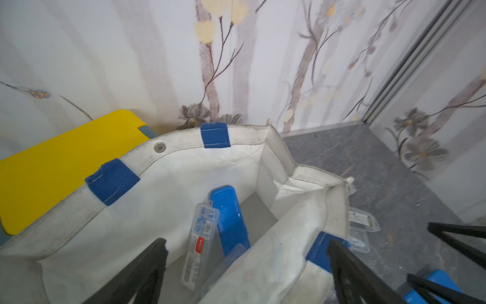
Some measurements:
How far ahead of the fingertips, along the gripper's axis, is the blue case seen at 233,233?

~143 mm

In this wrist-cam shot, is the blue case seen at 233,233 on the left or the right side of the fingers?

left

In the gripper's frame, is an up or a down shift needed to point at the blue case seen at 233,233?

down

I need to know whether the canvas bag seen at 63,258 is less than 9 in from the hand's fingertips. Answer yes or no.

yes

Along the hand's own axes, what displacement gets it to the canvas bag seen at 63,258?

159 mm left, then 56 mm down, then 29 mm forward

